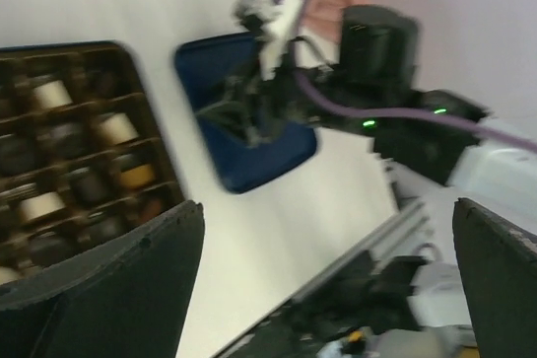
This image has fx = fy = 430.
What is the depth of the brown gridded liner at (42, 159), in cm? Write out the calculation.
True span ≈ 14.5 cm
Edges: (34, 48), (49, 234)
Span in the image = √((49 - 34)² + (234 - 48)²) = 187 px
Depth = focal length · true span / span in the image = 430 · 14.5 / 187 = 33.3 cm
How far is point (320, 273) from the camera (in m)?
0.598
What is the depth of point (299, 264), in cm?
56.8
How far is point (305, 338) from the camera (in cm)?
54.9
